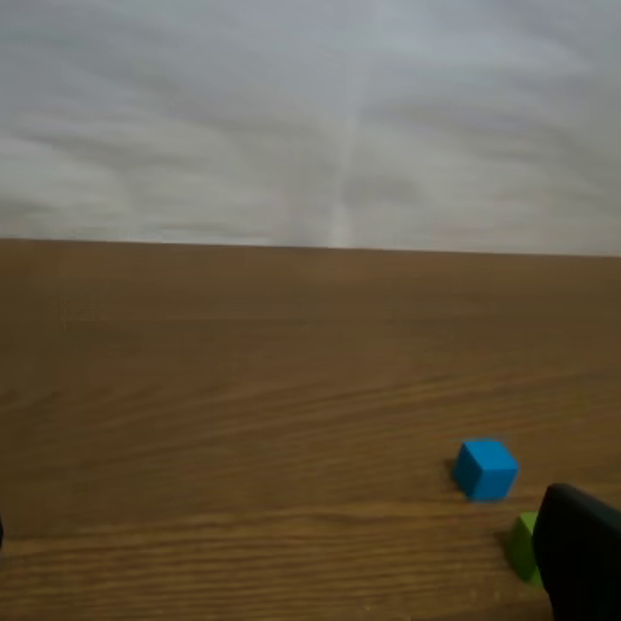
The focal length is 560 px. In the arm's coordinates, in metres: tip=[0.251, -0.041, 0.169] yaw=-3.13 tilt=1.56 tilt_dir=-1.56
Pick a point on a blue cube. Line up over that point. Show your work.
Blue cube: at (489, 466)
Going straight down, the gripper lands: below the picture
Offset right in the picture ≈ 0.148 m
Offset up in the picture ≈ 0.197 m
Picture right, in the arm's axes = (cos(yaw), sin(yaw)) = (cos(-3.13), sin(-3.13)) = (-1.000, -0.012)
Picture up, in the arm's axes = (-sin(yaw), cos(yaw)) = (0.012, -1.000)
Move = offset right × picture right + offset up × picture up = 0.148 × (-1.000, -0.012) + 0.197 × (0.012, -1.000) = (-0.146, -0.199) m
Target = tip + move = (0.251, -0.041) + (-0.146, -0.199) = (0.105, -0.240) m
Distance to move = √((-0.146)² + (-0.199)²) = 0.247 m
Already lined up (within 0.02 m)? 0.247 ≥ 0.02, so no
